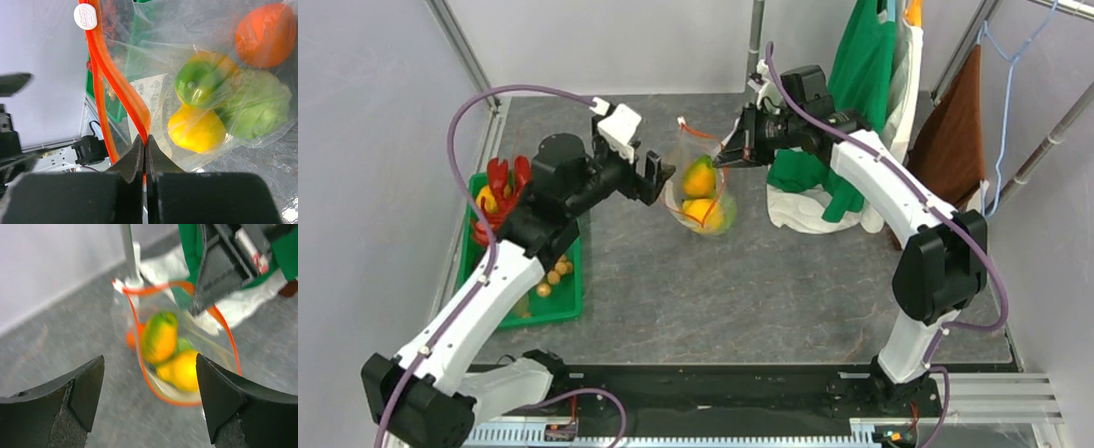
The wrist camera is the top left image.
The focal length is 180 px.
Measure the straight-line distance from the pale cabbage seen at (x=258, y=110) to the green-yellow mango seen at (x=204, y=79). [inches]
~3.8 in.

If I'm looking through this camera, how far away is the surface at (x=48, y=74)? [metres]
~0.682 m.

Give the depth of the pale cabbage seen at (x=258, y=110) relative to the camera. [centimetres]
~26.2 cm.

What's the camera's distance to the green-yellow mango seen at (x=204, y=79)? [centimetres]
~24.1 cm.

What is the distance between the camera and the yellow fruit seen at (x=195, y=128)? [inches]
~9.7 in.

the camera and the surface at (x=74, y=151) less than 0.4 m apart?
No.

